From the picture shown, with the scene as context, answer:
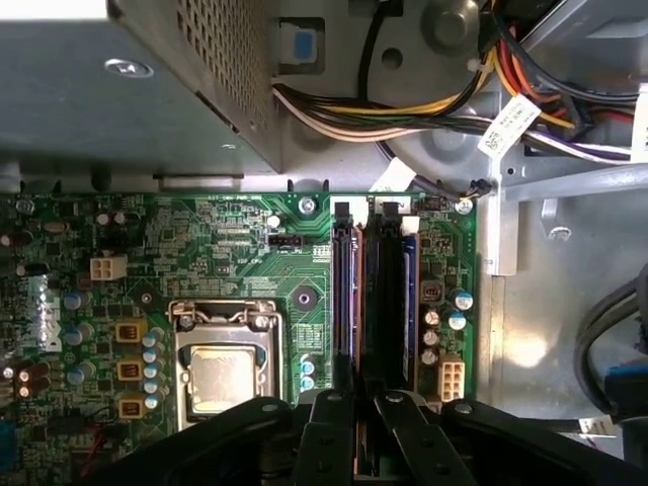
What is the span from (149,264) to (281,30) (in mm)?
128

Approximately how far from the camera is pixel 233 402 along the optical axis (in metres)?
0.188

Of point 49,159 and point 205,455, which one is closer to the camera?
point 205,455

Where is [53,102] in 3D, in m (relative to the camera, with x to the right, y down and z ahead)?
(-0.051, -0.027, 0.074)

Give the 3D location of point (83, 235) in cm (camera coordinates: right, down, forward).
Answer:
(-11.4, -0.6, 18.8)

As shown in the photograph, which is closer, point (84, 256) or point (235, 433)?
point (235, 433)

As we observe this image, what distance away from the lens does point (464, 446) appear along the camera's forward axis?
100 mm

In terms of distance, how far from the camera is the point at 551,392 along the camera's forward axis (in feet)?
0.687

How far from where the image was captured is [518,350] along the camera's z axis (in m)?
0.207

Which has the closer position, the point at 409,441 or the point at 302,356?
the point at 409,441

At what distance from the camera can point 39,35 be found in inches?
1.86

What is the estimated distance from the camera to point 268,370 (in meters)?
0.186

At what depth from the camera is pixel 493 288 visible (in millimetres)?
202

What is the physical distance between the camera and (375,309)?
6.42 inches

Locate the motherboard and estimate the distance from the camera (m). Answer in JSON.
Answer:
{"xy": [203, 252], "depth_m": 0.188}

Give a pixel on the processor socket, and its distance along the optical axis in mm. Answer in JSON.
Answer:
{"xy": [224, 374], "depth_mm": 186}

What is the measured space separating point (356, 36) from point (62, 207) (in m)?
0.161

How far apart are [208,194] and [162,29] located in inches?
5.31

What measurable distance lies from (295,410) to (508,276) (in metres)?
0.141
